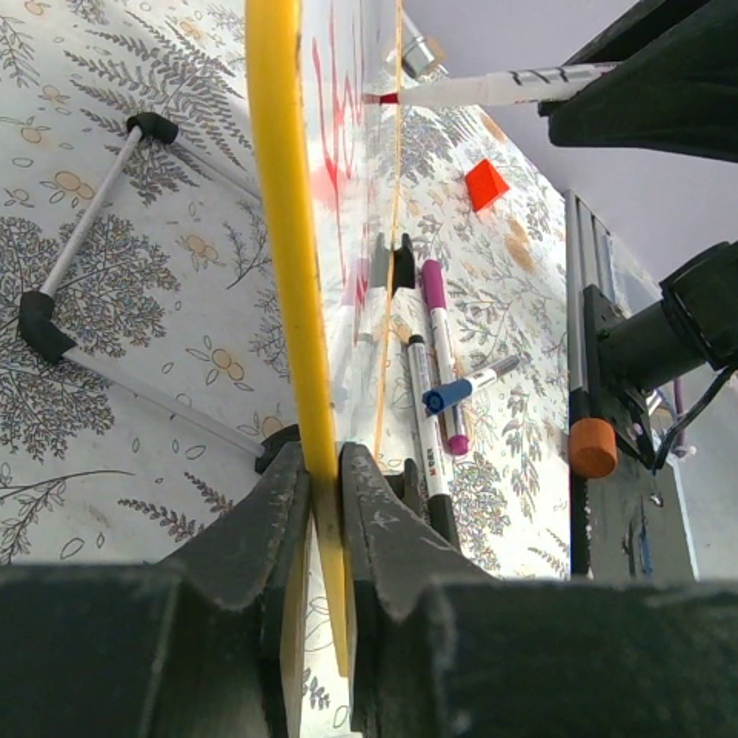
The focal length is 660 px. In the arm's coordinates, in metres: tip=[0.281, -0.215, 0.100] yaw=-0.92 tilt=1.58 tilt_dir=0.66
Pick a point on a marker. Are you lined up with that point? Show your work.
Marker: pixel (418, 357)
Spot straight below the gripper: (144, 589)
Gap right in the image: about 0.129 m
Gap up in the image: about 0.166 m
Image right, in the arm's axes = (cos(yaw), sin(yaw)) = (cos(-0.92), sin(-0.92)) = (0.606, -0.796)
Image up, in the arm's axes = (-sin(yaw), cos(yaw)) = (0.796, 0.606)
Move = gap right * image right + gap up * image up = 0.129 * (0.606, -0.796) + 0.166 * (0.796, 0.606) = (0.210, -0.002) m
Goal = tip + move = (0.281, -0.215) + (0.210, -0.002) = (0.491, -0.217) m
Length of the move = sqrt(0.210^2 + (-0.002)^2) = 0.210 m
Lined up (within 0.02 m)? 0.210 >= 0.02, so no
